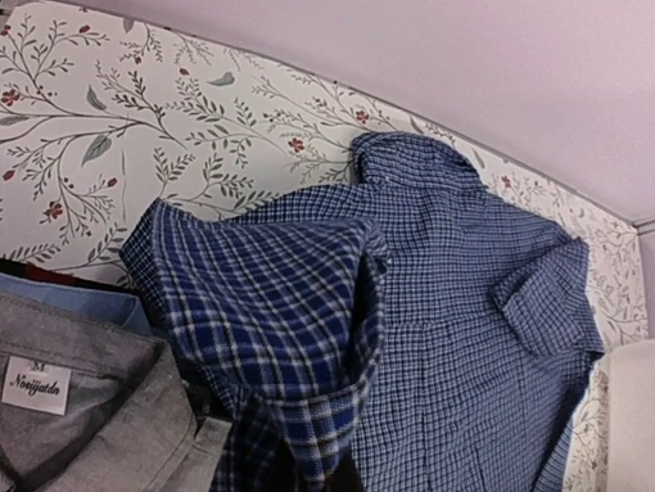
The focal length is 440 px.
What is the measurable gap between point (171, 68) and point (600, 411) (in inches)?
29.76

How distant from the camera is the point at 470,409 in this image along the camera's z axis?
43.3 cm

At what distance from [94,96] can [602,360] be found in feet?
2.529

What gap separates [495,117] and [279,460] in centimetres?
51.9

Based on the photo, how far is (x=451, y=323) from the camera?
0.444 meters

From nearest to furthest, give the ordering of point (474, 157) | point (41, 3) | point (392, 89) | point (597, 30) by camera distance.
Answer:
point (41, 3) → point (597, 30) → point (392, 89) → point (474, 157)

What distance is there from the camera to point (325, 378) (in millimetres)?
90

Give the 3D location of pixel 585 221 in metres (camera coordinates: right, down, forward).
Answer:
(0.439, -0.037, 0.658)

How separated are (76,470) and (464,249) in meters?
0.417

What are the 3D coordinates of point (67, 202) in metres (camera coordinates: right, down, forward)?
(-0.195, -0.031, 0.287)

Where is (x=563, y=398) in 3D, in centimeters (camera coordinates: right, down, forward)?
(32.8, 21.5, 52.7)

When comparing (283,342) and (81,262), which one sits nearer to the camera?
(283,342)

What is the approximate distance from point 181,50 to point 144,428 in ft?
1.057

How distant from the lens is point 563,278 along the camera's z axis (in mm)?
551

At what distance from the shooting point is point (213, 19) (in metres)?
0.364

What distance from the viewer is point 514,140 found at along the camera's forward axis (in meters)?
0.550

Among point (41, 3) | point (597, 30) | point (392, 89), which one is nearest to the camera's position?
point (41, 3)

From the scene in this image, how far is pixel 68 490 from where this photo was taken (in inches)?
6.06

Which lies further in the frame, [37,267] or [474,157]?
[474,157]

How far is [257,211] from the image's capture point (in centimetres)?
34.2

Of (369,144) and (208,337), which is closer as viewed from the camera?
(208,337)

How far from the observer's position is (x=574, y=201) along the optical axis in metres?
0.653

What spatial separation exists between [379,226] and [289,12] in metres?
0.216
